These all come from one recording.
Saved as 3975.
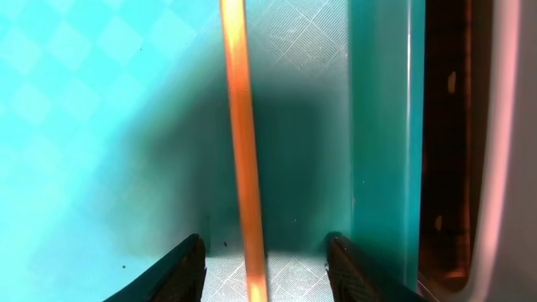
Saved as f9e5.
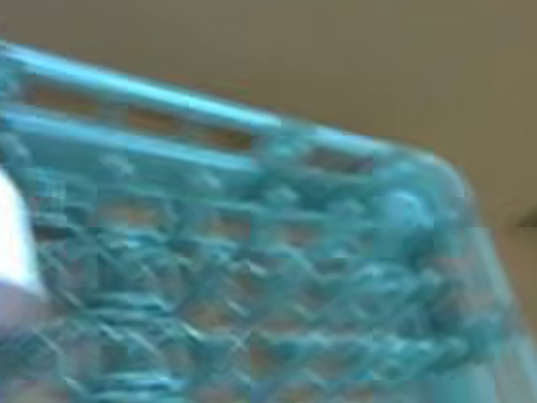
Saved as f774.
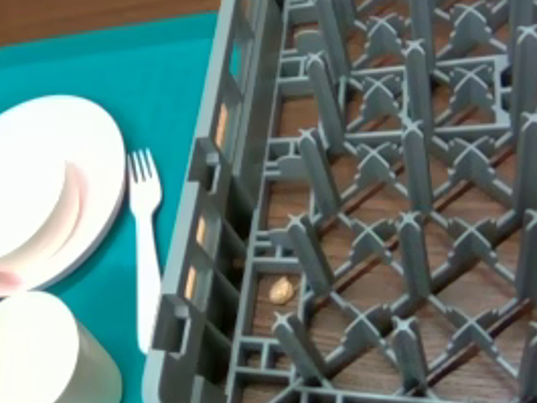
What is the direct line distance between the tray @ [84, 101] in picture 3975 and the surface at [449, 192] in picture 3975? Somewhere around 127 mm.
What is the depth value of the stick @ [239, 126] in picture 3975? Looks like 89 mm.
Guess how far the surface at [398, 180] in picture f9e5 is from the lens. That's 514 mm.
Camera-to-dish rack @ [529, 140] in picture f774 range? Maybe 342 mm.
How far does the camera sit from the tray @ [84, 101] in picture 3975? About 93 mm from the camera.
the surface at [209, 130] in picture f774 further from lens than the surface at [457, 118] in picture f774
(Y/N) N
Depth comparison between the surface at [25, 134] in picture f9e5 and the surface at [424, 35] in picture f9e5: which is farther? Farther: the surface at [424, 35] in picture f9e5
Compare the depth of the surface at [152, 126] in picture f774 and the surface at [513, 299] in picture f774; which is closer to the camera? That would be the surface at [513, 299] in picture f774.
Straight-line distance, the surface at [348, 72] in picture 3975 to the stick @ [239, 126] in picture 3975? That's roughly 39 mm.
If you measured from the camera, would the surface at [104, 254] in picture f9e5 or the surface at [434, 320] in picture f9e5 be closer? The surface at [104, 254] in picture f9e5 is closer.
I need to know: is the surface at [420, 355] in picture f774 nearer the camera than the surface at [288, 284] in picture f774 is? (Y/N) Y
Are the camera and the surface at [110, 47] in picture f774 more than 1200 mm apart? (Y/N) N
